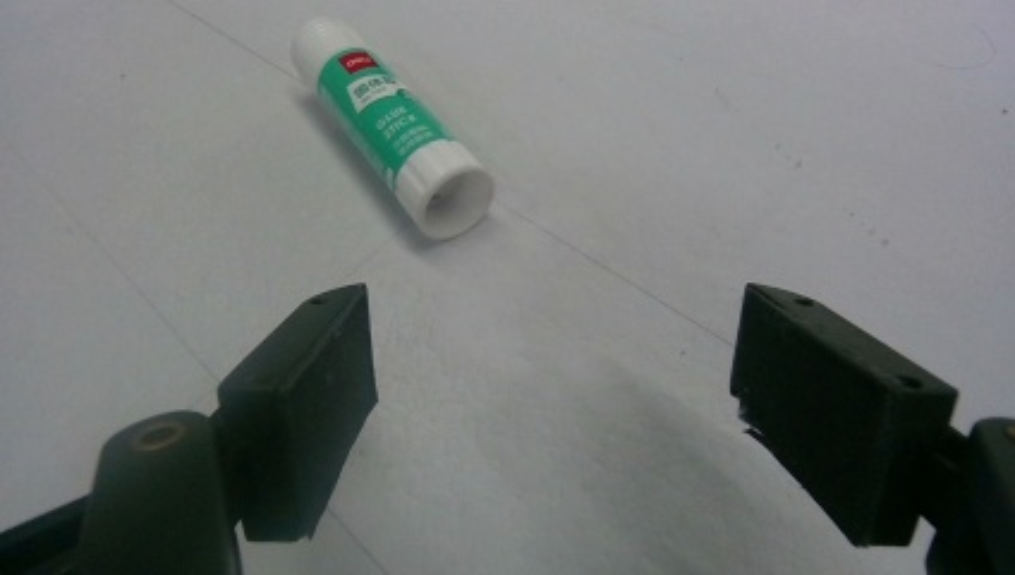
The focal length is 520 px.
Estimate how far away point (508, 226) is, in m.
0.161
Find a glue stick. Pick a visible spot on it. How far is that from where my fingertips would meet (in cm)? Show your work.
Where the fingertips would meet: at (547, 317), depth: about 11.2 cm
Glue stick: at (434, 173), depth: about 14.1 cm
Forward = object depth - fingertip depth = 14.1 - 11.2 = 2.9 cm
Right of the fingertips: about -2.8 cm
Down from the fingertips: about -3.7 cm
Distance = sqrt(forward^2 + right^2 + down^2) = sqrt(2.9^2 + (-2.8)^2 + (-3.7)^2) = 5.5 cm
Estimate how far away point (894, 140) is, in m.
0.172
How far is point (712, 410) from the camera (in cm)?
12.8
